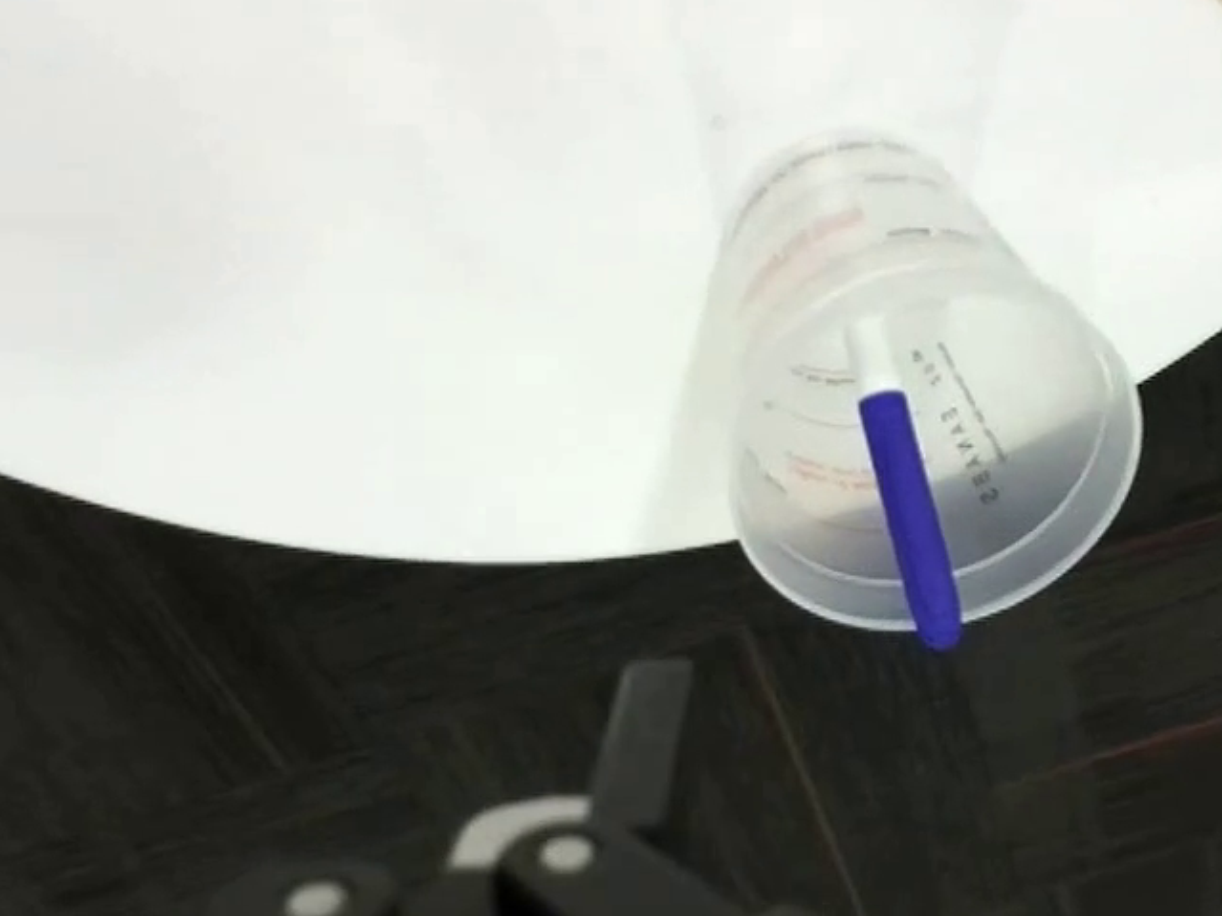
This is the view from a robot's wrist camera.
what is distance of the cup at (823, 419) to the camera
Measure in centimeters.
Around 33.1 centimeters

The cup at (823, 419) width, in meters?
Around 0.083 meters

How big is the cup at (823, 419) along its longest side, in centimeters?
Around 11.8 centimeters

